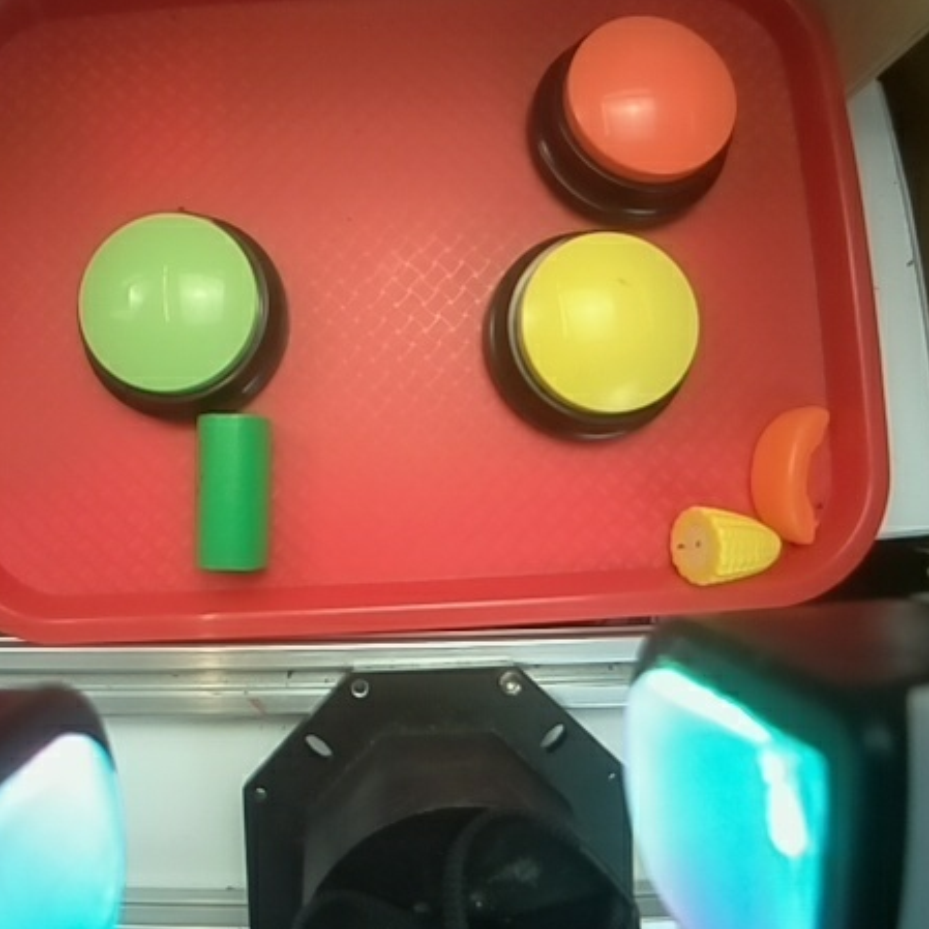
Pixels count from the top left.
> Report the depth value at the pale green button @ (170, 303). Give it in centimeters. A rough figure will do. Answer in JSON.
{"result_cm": 26}
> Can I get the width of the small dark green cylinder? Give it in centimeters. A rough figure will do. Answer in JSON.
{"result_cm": 3}
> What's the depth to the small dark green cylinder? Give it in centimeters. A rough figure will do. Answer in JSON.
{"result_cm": 27}
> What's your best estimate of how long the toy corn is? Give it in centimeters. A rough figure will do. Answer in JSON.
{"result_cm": 5}
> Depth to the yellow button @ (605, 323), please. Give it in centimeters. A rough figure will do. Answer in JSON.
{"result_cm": 27}
